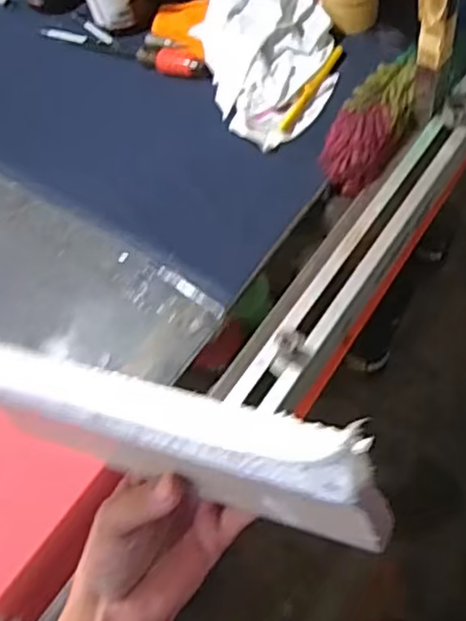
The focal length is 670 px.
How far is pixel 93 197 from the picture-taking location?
0.899m

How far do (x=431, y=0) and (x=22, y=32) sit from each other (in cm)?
68.6

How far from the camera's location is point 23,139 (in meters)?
0.964

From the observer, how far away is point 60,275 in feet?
2.782

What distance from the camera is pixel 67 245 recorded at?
34.27 inches

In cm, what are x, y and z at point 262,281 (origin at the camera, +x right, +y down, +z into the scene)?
(3.7, -3.6, 81.5)

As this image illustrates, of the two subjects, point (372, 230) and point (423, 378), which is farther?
point (423, 378)

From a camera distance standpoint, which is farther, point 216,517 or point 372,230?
point 372,230

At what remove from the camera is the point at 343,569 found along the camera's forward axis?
1.373 m

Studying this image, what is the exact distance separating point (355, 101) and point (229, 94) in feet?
0.603

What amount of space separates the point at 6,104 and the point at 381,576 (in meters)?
1.089

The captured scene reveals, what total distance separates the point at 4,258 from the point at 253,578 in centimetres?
84.3

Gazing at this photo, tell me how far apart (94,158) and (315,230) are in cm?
32.7

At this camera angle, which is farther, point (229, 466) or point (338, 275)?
point (338, 275)

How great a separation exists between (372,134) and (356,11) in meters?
0.242

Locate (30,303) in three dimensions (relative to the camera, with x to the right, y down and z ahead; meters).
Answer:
(-0.237, -0.012, 0.830)

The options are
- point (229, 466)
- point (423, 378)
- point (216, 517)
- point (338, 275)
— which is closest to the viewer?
point (229, 466)

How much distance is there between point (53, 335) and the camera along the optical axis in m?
0.811

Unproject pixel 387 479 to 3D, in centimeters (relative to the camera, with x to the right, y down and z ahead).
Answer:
(32.0, 34.2, 140.7)

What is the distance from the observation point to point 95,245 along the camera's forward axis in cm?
86.6

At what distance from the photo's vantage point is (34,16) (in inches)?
42.95

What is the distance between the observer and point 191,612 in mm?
1371

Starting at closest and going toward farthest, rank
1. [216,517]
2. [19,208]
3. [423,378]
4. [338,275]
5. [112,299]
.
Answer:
1. [216,517]
2. [338,275]
3. [112,299]
4. [19,208]
5. [423,378]
